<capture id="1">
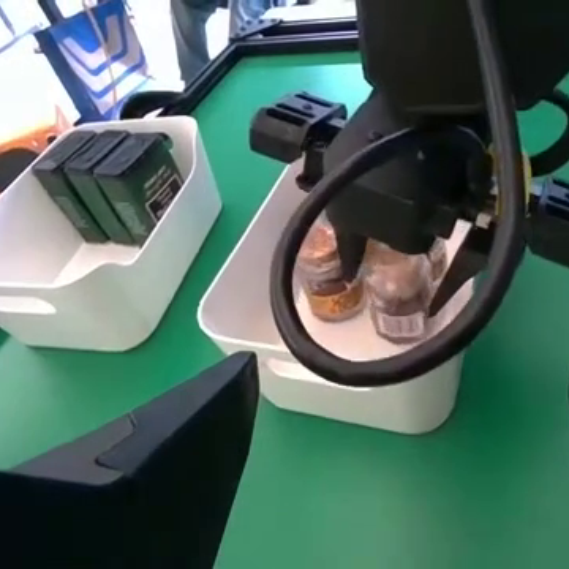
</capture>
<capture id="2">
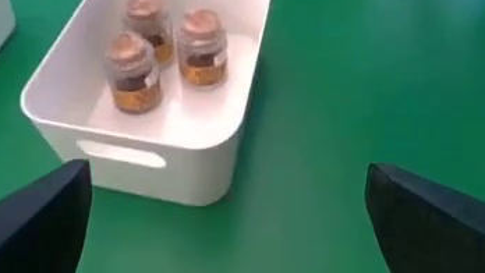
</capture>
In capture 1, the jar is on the right.
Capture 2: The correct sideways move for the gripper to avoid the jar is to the right.
